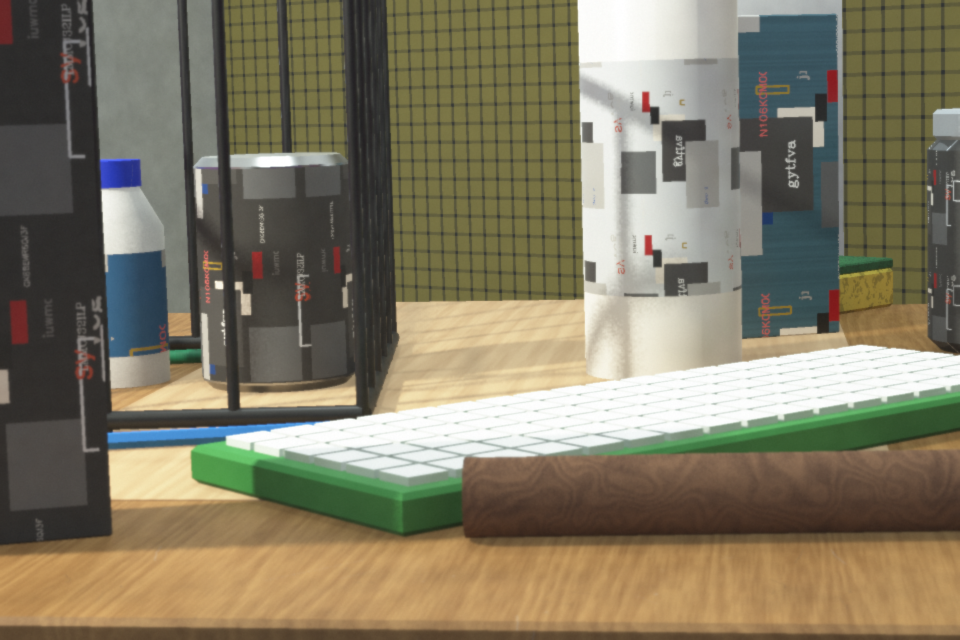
Which one is more in the foreground, the can at column 278, row 271 or the surface at column 721, row 420?
A: the can at column 278, row 271 B: the surface at column 721, row 420
Answer: B: the surface at column 721, row 420
I want to know how far the keyboard at column 622, row 417 is from the camera.
A: 0.336 metres B: 0.504 metres C: 0.758 metres
Answer: C: 0.758 metres
What distance is the surface at column 597, row 490 from the camera at?
A: 0.623 metres B: 0.979 metres
Answer: A: 0.623 metres
